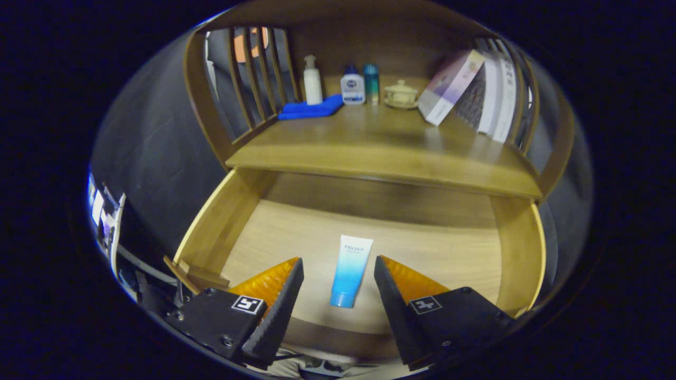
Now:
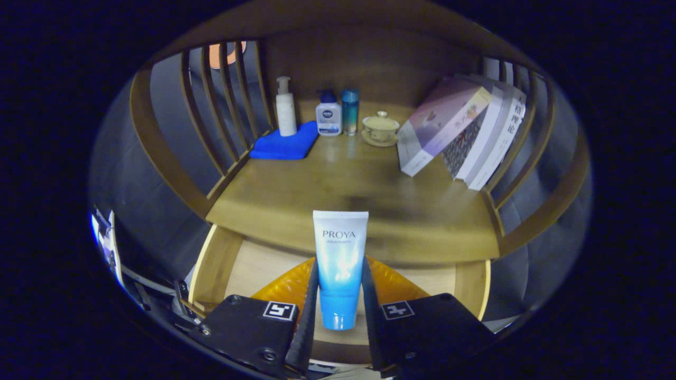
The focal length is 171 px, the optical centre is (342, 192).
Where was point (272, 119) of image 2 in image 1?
[299, 94]
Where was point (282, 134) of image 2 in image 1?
[308, 102]
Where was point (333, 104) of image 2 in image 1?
[356, 75]
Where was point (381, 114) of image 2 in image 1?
[400, 82]
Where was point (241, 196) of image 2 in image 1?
[265, 142]
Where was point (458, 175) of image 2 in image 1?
[480, 127]
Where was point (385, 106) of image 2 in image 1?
[403, 77]
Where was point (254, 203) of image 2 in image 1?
[280, 145]
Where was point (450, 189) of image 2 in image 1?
[477, 141]
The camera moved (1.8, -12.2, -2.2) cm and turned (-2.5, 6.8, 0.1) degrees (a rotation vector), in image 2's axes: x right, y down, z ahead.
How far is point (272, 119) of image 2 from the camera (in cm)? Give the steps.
Same point in image 1: (299, 94)
Lens distortion: too large to triangulate
Depth ≈ 40.7 cm
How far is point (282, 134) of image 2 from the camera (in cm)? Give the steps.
Same point in image 1: (308, 102)
Lens distortion: too large to triangulate
Depth ≈ 39.0 cm
